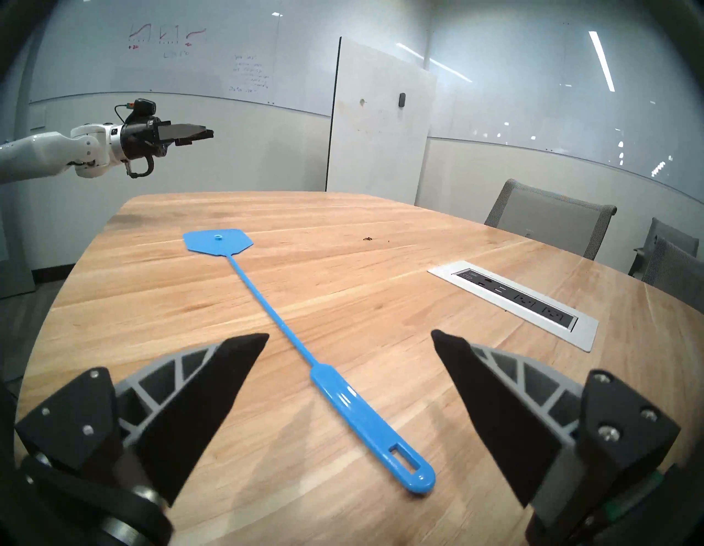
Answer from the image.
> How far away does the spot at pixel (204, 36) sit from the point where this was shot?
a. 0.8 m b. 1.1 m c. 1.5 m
c. 1.5 m
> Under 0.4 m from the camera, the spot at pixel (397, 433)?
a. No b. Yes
b. Yes
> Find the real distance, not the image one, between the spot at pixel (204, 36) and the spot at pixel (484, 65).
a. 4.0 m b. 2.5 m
b. 2.5 m
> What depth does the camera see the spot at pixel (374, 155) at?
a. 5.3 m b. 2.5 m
b. 2.5 m
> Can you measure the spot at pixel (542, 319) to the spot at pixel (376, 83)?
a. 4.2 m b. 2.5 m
b. 2.5 m
